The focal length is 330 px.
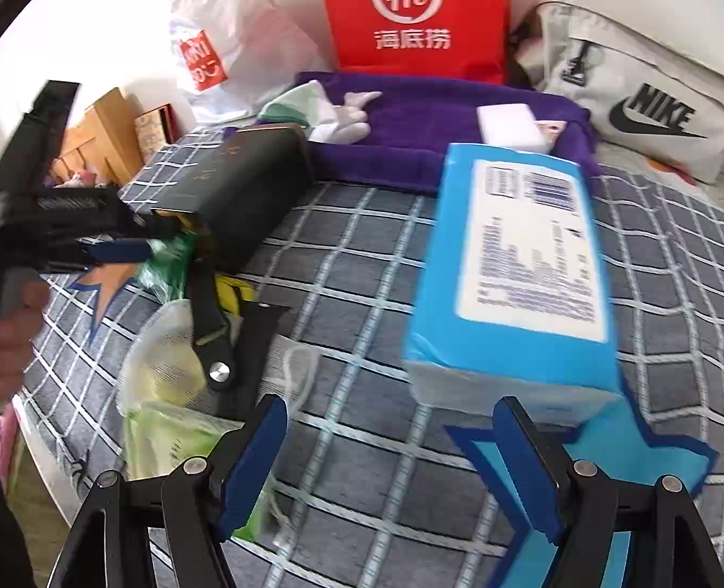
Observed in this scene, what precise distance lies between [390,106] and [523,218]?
299mm

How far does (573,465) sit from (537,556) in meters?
0.084

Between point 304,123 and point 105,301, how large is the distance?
0.848 ft

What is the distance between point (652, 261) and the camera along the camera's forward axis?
0.177 m

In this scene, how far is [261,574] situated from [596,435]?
0.604 feet

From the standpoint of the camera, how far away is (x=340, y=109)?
11.98 inches

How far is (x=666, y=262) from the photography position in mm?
172

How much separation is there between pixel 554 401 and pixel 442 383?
0.048 meters

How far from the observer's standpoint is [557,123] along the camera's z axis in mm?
261

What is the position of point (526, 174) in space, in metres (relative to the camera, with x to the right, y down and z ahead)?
(0.092, -0.070, 0.164)

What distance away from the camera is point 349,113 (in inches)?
12.33

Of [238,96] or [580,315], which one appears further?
[238,96]

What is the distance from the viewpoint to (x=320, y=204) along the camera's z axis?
26.6cm

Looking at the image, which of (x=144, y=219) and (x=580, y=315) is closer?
(x=580, y=315)

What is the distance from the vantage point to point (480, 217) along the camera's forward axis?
14.8 cm

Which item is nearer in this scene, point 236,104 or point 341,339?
point 341,339

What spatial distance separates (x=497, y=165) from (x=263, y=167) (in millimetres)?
160

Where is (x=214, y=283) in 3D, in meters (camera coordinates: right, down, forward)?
(-0.093, -0.007, 0.194)

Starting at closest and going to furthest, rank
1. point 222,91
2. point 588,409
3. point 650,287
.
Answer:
point 588,409
point 650,287
point 222,91

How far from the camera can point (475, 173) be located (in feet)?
0.558

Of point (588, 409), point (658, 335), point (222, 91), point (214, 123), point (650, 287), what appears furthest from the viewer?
point (214, 123)

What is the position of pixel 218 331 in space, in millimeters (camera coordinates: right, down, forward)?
(-82, 20, 177)

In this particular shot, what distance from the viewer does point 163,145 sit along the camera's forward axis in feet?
2.311
